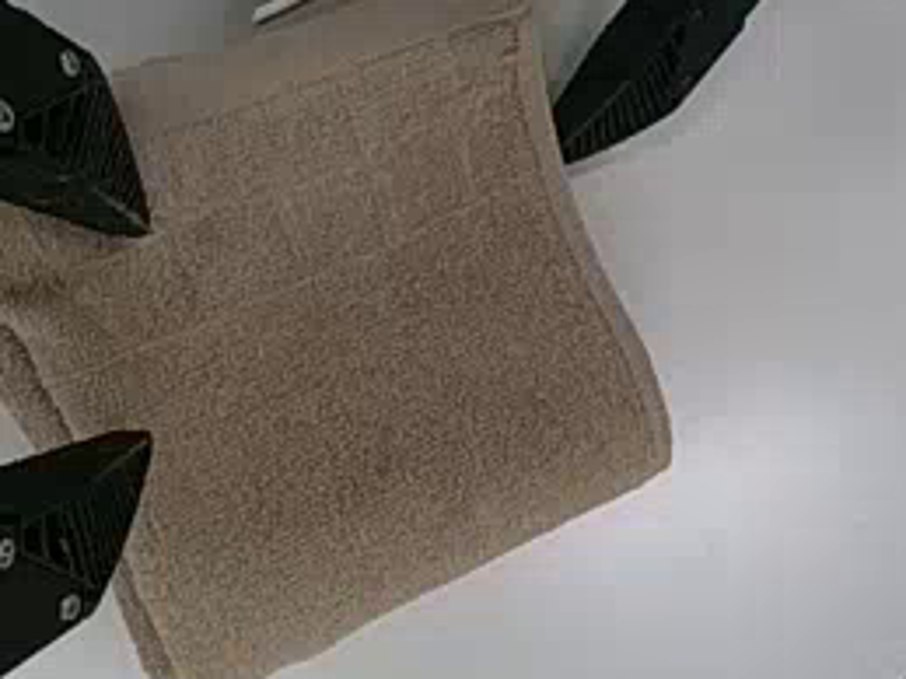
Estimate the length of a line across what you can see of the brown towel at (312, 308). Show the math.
Actual size: about 17.3 cm
Edges: (182, 58), (454, 580)
Size in pixels = sqrt((454 - 182)^2 + (580 - 58)^2) = 589 px
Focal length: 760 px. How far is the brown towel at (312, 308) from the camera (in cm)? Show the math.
Depth = focal length * actual size / size in pixels = 760 * 17.3 / 589 = 22.3 cm
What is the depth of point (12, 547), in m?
0.136
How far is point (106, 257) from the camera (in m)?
0.201
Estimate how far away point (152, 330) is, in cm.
21.0
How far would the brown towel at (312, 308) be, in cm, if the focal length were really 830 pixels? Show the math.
Depth = focal length * actual size / size in pixels = 830 * 17.3 / 589 = 24.4 cm
